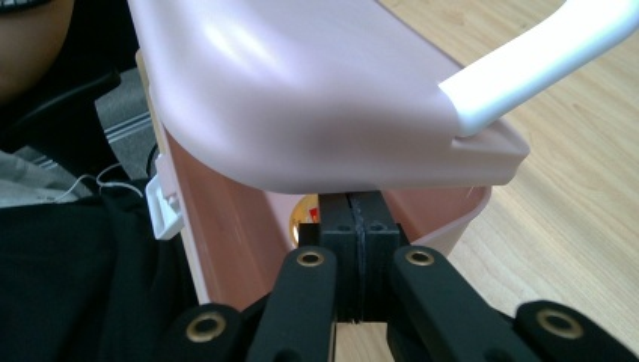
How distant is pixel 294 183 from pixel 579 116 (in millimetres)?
370

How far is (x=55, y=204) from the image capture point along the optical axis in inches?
12.76

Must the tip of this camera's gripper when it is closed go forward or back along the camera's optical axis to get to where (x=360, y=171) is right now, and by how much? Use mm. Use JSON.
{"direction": "back", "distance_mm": 23}

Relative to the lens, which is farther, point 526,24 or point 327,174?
point 526,24

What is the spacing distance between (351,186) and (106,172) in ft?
1.539

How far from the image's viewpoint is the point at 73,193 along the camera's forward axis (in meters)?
0.378

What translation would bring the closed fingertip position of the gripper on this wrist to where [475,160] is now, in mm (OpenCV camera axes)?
(48, -14, 7)

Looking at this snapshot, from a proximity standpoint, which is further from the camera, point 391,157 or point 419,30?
point 419,30

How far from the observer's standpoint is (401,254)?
0.237 ft

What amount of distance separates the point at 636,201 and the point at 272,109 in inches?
13.69

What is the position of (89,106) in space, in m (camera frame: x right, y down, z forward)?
(-0.287, -0.093, 0.407)

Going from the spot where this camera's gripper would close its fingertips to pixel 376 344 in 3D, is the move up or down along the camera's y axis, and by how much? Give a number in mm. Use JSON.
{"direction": "down", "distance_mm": 117}

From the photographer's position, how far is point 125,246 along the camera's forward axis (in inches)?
12.14

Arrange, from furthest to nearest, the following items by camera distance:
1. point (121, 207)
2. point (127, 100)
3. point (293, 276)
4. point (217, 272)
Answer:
point (127, 100) > point (121, 207) > point (217, 272) > point (293, 276)

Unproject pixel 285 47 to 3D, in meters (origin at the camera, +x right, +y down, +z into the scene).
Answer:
(-0.007, -0.029, 0.072)

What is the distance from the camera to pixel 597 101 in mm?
335

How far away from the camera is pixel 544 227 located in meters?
0.276

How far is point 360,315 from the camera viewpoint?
0.080m

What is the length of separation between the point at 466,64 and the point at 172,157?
35.0cm

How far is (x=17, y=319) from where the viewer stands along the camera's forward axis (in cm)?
24.4

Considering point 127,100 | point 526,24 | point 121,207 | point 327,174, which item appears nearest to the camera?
point 327,174

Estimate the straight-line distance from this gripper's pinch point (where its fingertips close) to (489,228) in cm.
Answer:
22.2

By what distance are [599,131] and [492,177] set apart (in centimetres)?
26.1

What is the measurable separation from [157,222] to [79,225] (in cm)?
16.9

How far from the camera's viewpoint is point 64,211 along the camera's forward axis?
0.320 meters

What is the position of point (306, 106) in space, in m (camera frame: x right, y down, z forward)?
(-0.003, -0.016, 0.072)

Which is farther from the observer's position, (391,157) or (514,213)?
(514,213)
